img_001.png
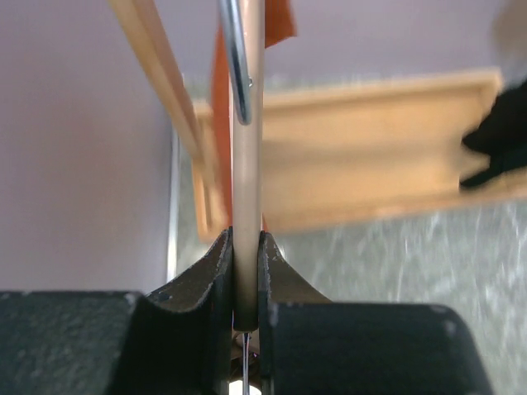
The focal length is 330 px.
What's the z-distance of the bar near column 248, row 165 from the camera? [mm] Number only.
115
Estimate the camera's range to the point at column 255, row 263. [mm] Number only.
102
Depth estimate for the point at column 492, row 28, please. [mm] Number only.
532
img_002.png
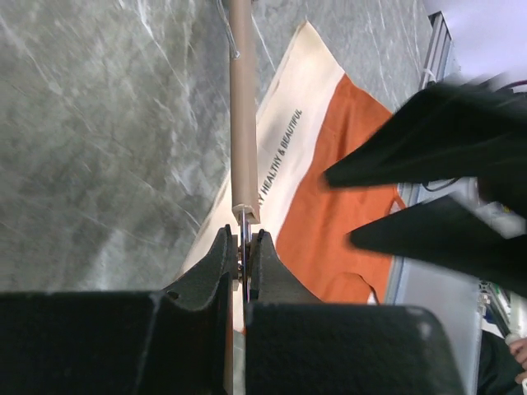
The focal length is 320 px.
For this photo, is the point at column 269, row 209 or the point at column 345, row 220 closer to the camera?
point at column 269, row 209
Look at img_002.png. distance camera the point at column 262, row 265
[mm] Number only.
100
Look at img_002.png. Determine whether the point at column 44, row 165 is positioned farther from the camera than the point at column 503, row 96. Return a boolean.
true
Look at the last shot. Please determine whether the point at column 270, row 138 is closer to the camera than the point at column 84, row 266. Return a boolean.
false
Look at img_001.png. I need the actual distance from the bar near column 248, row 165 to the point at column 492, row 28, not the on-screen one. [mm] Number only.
626
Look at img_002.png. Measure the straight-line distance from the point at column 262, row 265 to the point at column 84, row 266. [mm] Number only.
136
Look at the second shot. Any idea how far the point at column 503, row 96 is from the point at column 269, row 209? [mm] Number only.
187
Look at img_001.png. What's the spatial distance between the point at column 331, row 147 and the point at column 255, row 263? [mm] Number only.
517
